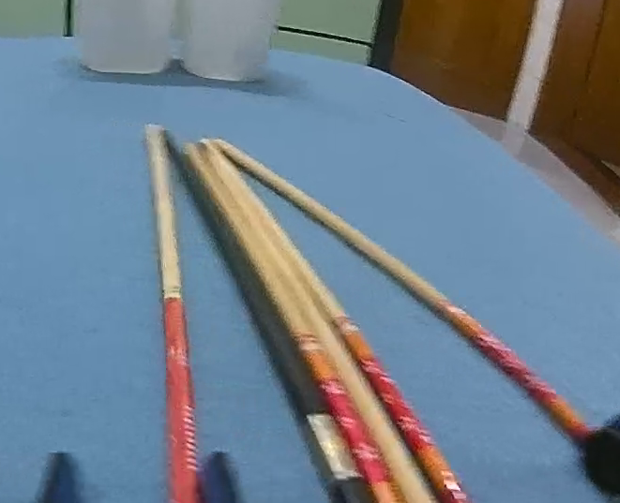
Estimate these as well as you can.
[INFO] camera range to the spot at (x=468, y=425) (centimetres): 17
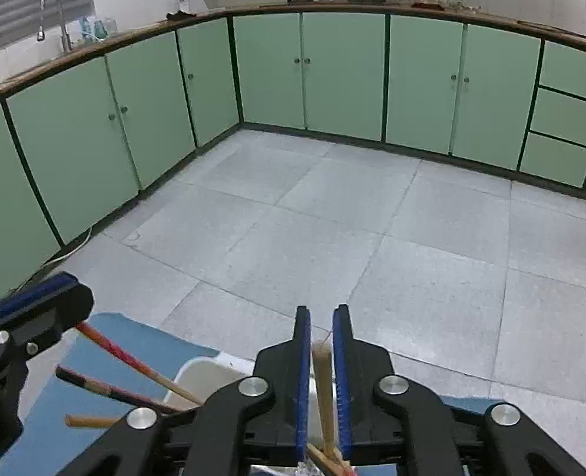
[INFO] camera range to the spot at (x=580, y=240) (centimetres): 121
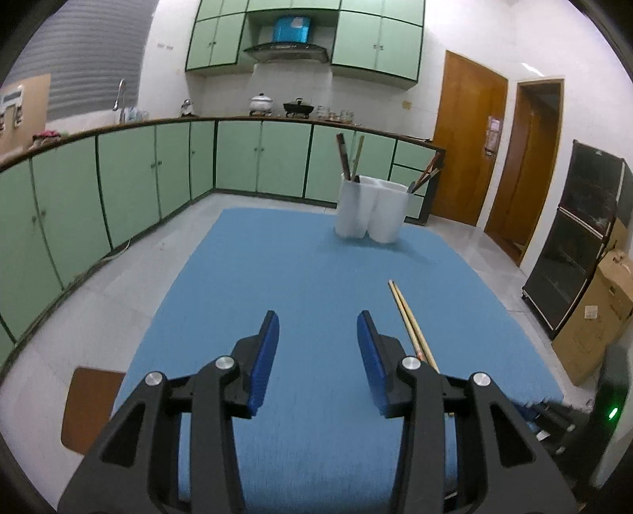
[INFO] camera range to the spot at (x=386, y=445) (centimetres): 16
